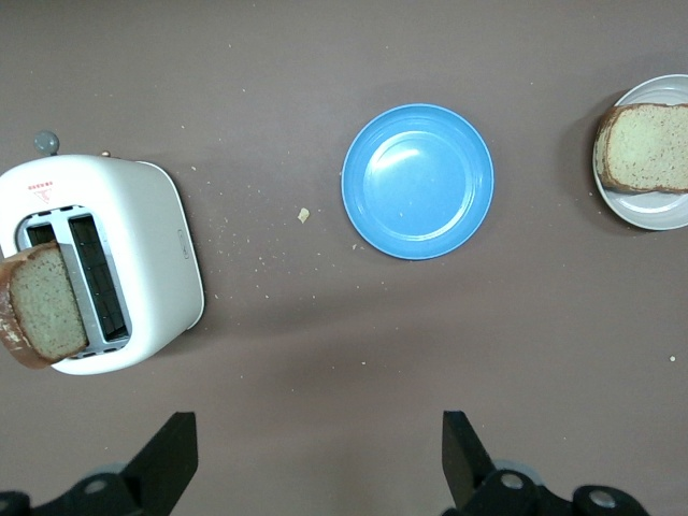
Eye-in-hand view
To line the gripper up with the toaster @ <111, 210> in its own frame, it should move 219 millimeters to the left and 92 millimeters up.
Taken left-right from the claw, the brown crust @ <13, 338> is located 268 millimeters to the left.
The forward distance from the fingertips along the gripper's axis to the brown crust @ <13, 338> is 178 millimeters.
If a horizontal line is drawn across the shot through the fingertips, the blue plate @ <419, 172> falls above it.
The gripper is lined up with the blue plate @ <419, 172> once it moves 105 millimeters to the right and 147 millimeters up.
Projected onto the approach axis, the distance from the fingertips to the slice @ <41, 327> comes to 201 millimeters.
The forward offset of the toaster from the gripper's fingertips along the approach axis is 246 millimeters.
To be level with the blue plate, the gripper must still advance 402 millimeters.
